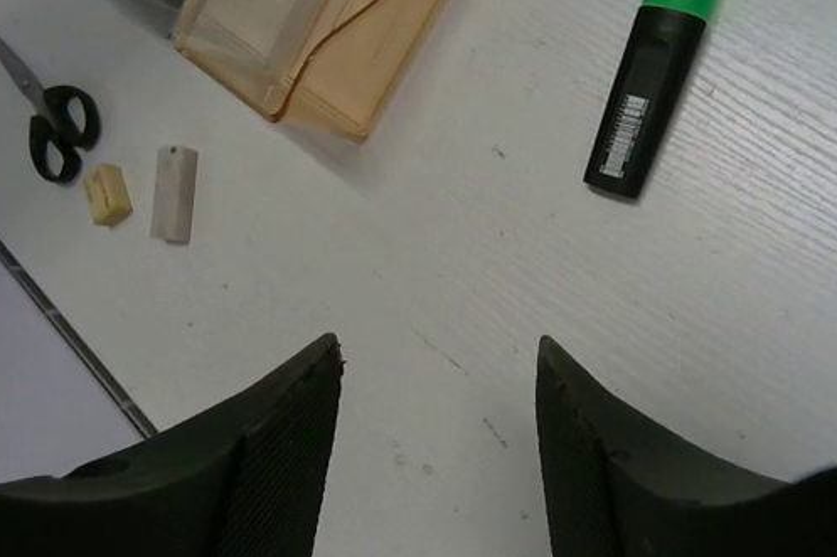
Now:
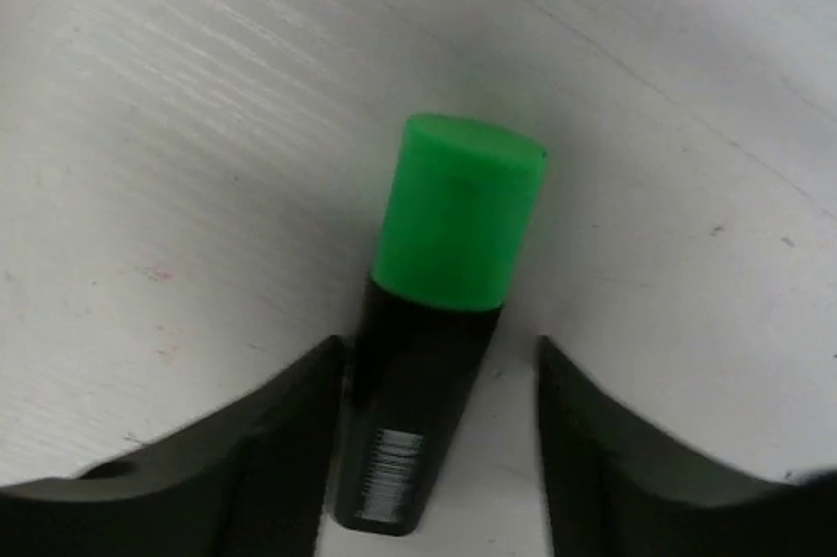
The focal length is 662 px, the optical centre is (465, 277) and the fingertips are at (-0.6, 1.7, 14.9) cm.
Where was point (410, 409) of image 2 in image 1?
[646, 78]
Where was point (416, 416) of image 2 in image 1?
[648, 84]
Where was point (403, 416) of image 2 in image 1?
[641, 84]
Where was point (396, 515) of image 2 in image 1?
[622, 170]
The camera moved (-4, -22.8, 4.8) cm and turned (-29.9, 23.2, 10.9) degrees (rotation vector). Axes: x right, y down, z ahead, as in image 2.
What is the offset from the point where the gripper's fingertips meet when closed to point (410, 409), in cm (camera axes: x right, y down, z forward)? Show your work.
Match in image 1: (646, 78)
Lens distortion: small
Corrected for the turn = (646, 78) rotated by (29.9, -23.2, -10.9) degrees = (285, -433)
Parallax in y = -433 − 409 = -842 px
Pixels from centre = -433 − 277 = -710 px
Depth = (focal length × move down − pixels from centre × move ahead) ÷ parallax = (662 × (-22.8) − (-710) × 4.8) ÷ (-842) = (-15093.6 − (-3408)) ÷ (-842) = -11685.6 ÷ (-842) = 13.9 cm
Right of the camera = (x − centre x) × depth ÷ focal length = (410 − 465) × 13.9 ÷ 662 = -1.2 cm
Down from the camera = (y − centre y) × depth ÷ focal length = (409 − 277) × 13.9 ÷ 662 = 2.8 cm
From the fingertips = (right, down, depth) − fingertips = (-1.2, 2.8, 13.9) − (-0.6, 1.7, 14.9) = (-0.6, 1.1, -1.0) cm
Would closing now pinch that exact spot? yes
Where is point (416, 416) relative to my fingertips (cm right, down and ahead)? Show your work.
Match in image 1: (648, 84)
Lens distortion: small
Corrected for the turn = (648, 84) rotated by (29.9, -23.2, -10.9) degrees = (290, -422)
Parallax in y = -422 − 416 = -838 px
Pixels from centre = -422 − 277 = -699 px
Depth = (focal length × move down − pixels from centre × move ahead) ÷ parallax = (662 × (-22.8) − (-699) × 4.8) ÷ (-838) = (-15093.6 − (-3355.2)) ÷ (-838) = -11738.4 ÷ (-838) = 14.0 cm
Right of the camera = (x − centre x) × depth ÷ focal length = (416 − 465) × 14.0 ÷ 662 = -1.0 cm
Down from the camera = (y − centre y) × depth ÷ focal length = (416 − 277) × 14.0 ÷ 662 = 2.9 cm
From the fingertips = (right, down, depth) − fingertips = (-1.0, 2.9, 14.0) − (-0.6, 1.7, 14.9) = (-0.4, 1.2, -0.9) cm
Would closing now pinch that exact spot? yes
